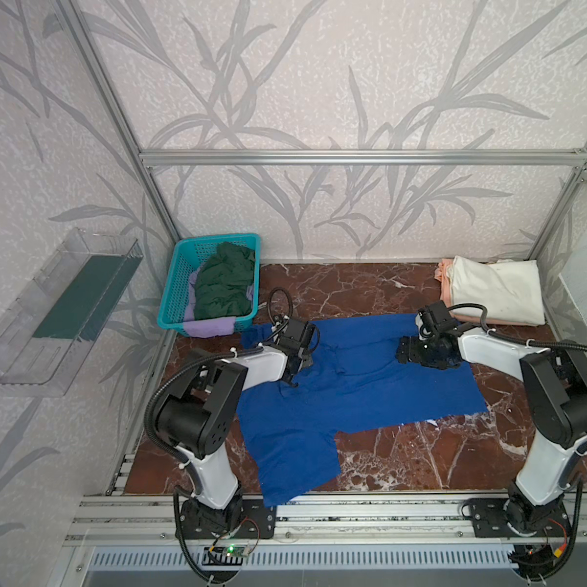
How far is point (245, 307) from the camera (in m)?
1.055
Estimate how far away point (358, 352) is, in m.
1.009
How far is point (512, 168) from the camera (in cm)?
102.8
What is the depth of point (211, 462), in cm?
55.2
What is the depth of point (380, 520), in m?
0.762
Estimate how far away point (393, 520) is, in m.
0.764
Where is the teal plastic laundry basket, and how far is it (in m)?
(187, 253), 1.177 m
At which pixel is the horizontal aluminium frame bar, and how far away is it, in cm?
(549, 157), 96.6 cm
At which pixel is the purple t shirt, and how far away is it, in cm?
(205, 328), 94.3 cm
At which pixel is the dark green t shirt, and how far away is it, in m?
(223, 282), 1.087 m
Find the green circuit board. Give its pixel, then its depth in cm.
(215, 555), 73.7 cm
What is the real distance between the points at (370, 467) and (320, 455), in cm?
11.9
